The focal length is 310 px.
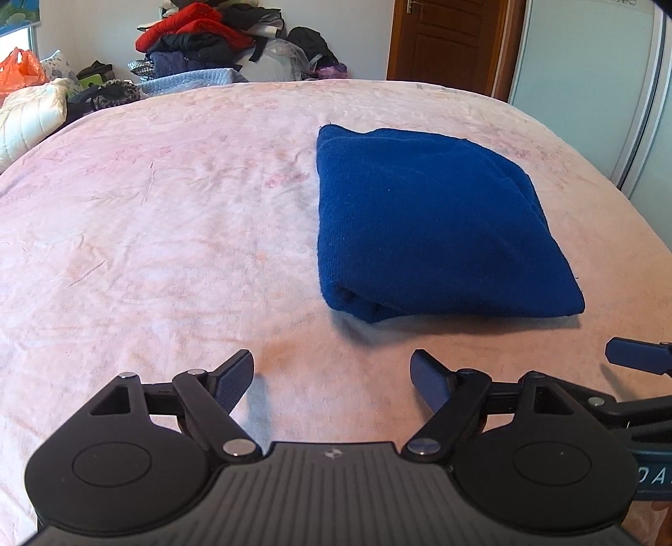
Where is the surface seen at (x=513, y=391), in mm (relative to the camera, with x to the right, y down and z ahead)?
(59, 37, 85)

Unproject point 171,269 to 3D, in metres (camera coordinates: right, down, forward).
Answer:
(-0.120, -0.006, 0.211)

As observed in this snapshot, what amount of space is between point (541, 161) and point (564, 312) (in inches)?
13.29

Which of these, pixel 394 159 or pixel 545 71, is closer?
pixel 394 159

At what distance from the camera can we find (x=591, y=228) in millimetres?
279

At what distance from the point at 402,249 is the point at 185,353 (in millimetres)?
143

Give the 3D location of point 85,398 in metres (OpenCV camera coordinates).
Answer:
(-0.151, 0.074, 0.136)

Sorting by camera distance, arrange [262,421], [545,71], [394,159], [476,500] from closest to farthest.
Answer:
1. [476,500]
2. [262,421]
3. [394,159]
4. [545,71]

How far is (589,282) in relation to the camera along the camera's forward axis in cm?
21.8

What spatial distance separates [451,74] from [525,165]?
2.203 metres

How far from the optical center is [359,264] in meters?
0.169

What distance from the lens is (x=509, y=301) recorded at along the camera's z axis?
7.11 inches

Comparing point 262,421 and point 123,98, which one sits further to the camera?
point 123,98

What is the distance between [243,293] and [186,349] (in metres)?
0.054

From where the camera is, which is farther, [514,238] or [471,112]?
[471,112]

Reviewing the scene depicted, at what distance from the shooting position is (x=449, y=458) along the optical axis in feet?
0.188

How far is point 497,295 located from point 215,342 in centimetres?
17.7

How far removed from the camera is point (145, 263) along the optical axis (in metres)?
0.214

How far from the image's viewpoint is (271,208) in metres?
0.263

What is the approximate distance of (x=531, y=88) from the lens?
930 mm

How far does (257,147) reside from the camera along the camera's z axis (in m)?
0.346

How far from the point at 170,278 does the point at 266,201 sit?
110 mm

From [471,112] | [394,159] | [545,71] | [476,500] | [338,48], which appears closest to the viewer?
[476,500]
